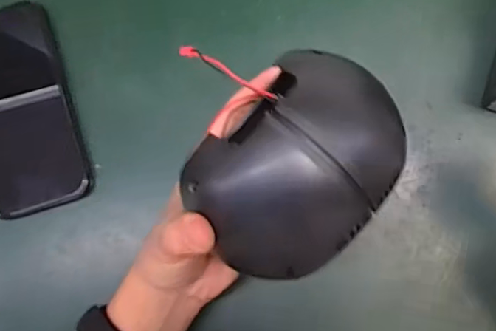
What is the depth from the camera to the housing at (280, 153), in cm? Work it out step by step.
Edge pixels: (379, 81), (220, 257)
True size across the view ≈ 11.9 cm
Size in the image = √((379 - 220)² + (257 - 81)²) = 237 px
Focal length ≈ 540 px
Distance = focal length × true size / size in the image = 540 × 11.9 / 237 = 27.1 cm
